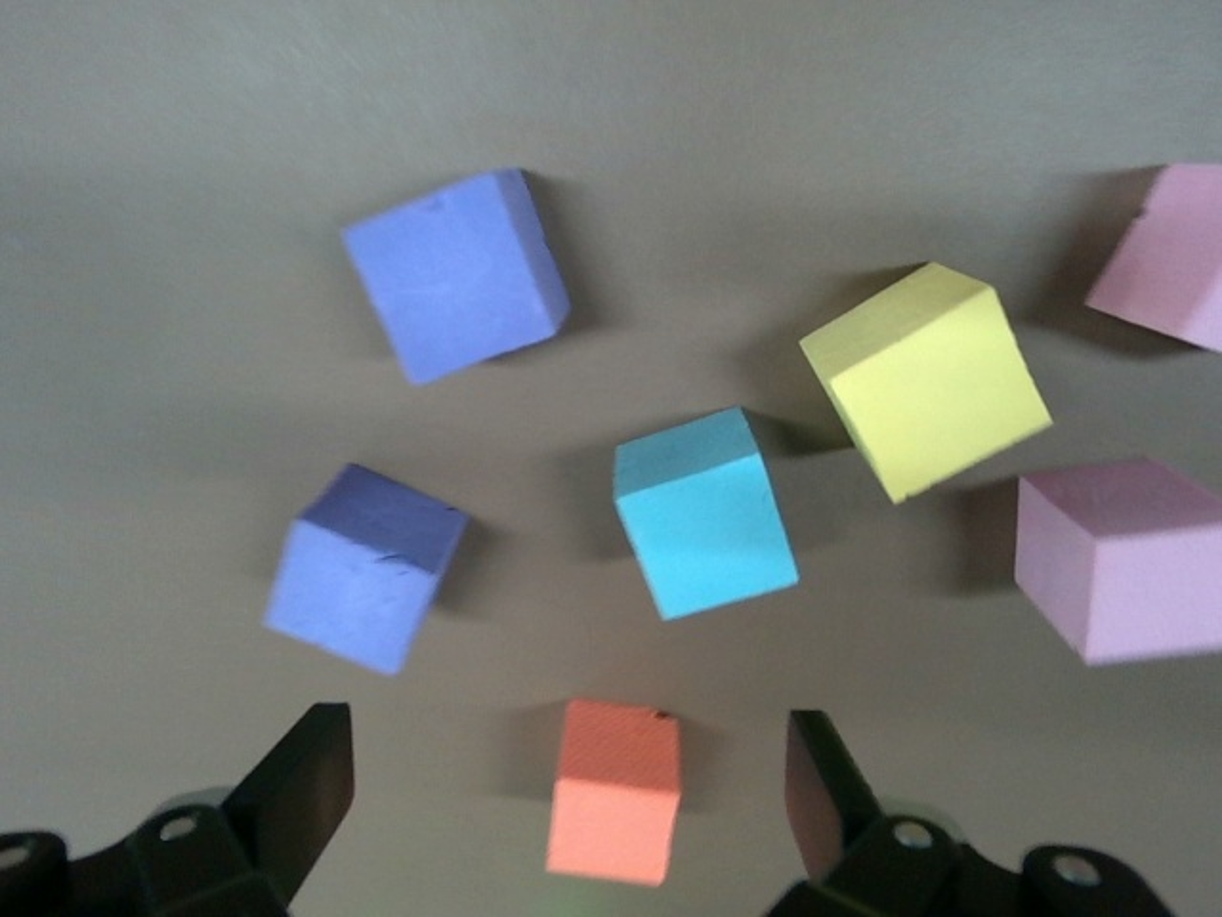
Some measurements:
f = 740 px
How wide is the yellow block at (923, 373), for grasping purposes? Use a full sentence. In reality, the yellow block at (923, 373) is 6.5 centimetres wide.
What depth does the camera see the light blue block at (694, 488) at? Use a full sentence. The distance between the lens and the light blue block at (694, 488) is 29.1 centimetres.
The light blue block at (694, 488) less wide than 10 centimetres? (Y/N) Y
